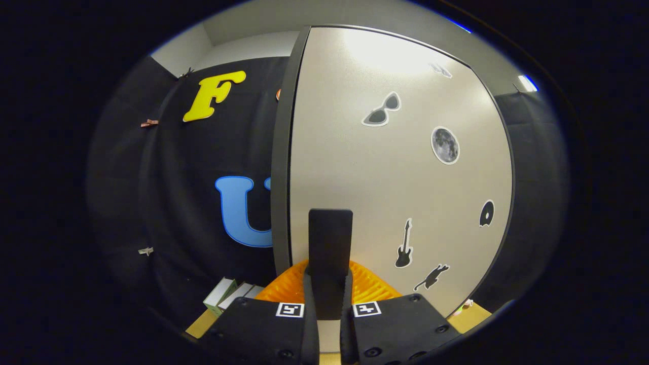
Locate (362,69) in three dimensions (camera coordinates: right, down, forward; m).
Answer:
(0.036, -0.148, 0.132)

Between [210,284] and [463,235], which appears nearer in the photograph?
[463,235]

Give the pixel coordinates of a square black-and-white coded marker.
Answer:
(289, 309)

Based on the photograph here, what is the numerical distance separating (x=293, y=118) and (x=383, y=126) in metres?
0.081

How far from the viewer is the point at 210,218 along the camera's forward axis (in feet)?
1.783

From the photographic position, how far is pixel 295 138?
0.135m

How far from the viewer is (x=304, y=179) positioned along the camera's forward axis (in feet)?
0.452

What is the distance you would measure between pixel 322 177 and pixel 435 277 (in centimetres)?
20.2

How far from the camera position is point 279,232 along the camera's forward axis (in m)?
0.138

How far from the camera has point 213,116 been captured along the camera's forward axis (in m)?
0.506

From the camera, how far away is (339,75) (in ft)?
0.433

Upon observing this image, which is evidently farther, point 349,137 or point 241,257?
point 241,257

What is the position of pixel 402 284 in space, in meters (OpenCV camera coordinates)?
(0.086, 0.127, 0.150)

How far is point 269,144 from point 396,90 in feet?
1.702

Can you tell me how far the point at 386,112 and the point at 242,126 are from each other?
0.587 m

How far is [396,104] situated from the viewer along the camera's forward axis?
13.6cm

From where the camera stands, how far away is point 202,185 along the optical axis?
20.82 inches
